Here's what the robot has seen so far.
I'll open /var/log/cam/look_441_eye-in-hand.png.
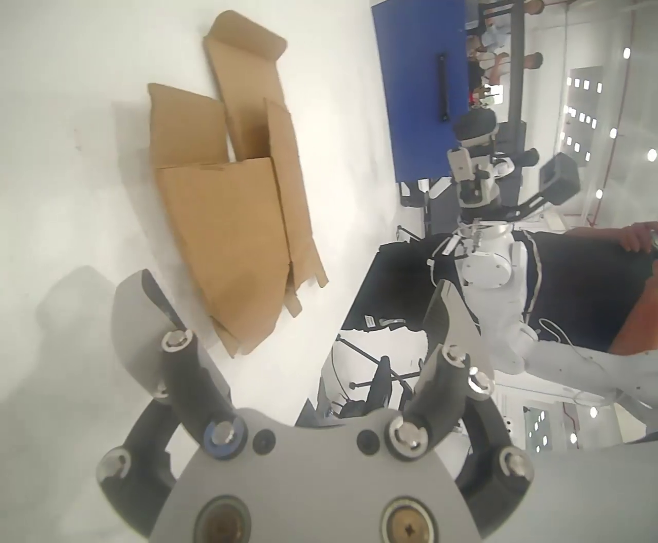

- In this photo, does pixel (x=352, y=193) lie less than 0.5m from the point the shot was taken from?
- Yes.
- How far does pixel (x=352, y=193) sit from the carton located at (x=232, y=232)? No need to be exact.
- 0.26m.
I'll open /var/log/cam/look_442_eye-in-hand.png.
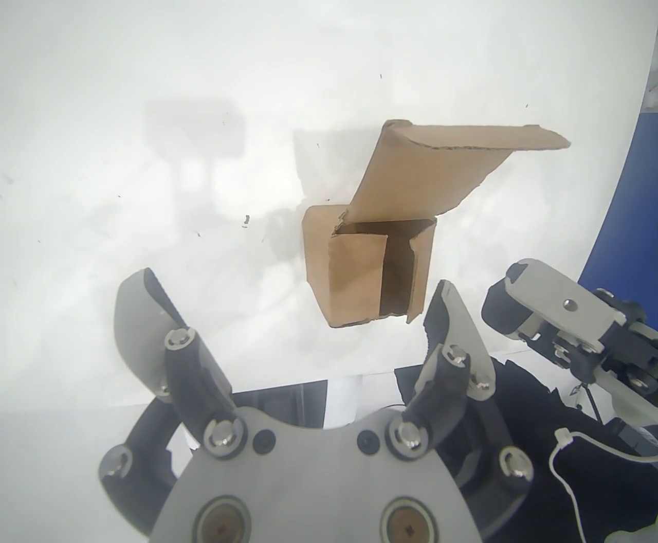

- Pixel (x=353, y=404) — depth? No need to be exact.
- 0.84m.
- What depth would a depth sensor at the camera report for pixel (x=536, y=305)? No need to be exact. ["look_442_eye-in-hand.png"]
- 0.19m.
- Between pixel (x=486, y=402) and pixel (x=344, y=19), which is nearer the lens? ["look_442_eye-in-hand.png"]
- Pixel (x=486, y=402).
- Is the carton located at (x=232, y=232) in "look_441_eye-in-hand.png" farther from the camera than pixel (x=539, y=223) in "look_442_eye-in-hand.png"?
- No.
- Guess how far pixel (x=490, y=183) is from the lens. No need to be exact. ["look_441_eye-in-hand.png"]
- 0.35m.
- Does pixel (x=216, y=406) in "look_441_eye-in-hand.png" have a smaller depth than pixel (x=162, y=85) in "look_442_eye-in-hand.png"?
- Yes.
